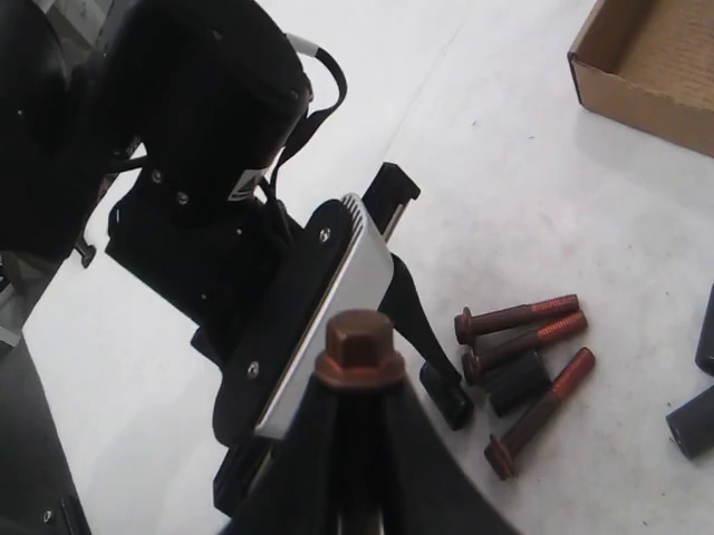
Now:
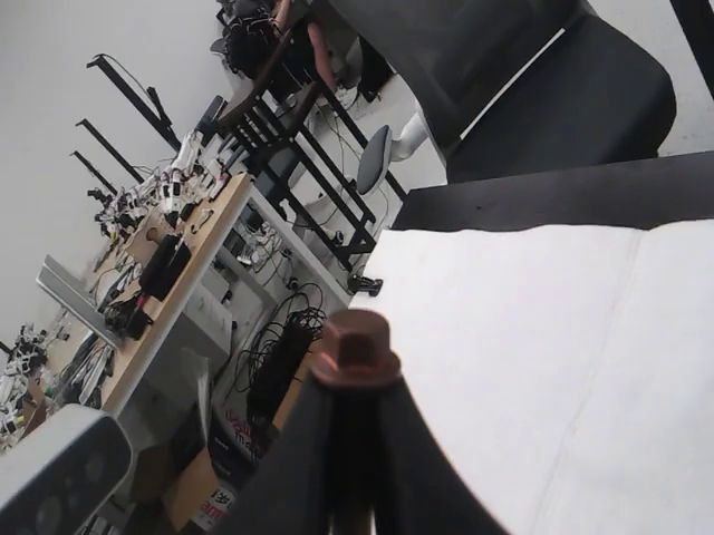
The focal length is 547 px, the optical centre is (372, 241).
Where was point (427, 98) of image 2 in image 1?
out of view
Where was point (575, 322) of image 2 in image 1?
[455, 25]
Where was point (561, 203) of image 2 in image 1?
out of view
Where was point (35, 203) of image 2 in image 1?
out of view
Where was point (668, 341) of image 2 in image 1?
[529, 38]
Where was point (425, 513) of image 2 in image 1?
on the gripper
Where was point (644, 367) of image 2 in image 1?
[502, 59]
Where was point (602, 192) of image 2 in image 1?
out of view
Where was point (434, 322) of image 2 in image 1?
[325, 26]
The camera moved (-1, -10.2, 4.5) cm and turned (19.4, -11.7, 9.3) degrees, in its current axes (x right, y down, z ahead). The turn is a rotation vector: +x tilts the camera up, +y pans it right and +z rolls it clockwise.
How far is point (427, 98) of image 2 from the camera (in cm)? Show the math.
Same point in image 1: out of view, so can't triangulate
Depth ≈ 112.2 cm
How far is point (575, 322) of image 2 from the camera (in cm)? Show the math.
Same point in image 1: (455, 25)
Lens distortion: small
Without the rotation = (455, 25) rotated by (-19.4, 11.7, -9.3) degrees = (543, 196)
Shift in y = 196 - 322 = -126 px
Pixels from centre = 196 - 241 = -45 px
Depth = (focal length × move down - pixels from centre × move ahead) / shift = (547 × (-10.2) - (-45) × 4.5) / (-126) = (-5579.4 - (-202.5)) / (-126) = -5376.9 / (-126) = 42.7 cm
